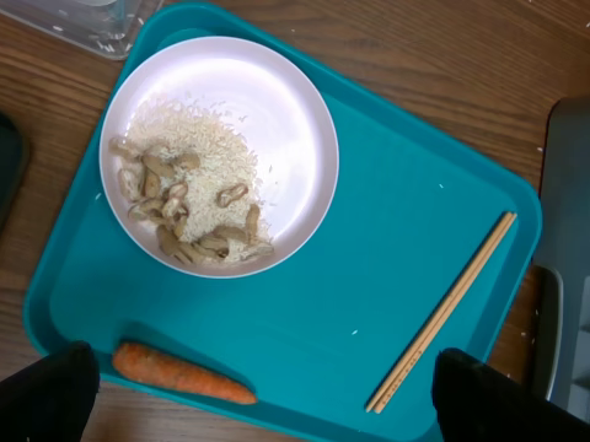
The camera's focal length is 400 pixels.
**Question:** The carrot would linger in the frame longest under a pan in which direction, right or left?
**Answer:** left

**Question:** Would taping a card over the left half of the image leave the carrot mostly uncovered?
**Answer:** no

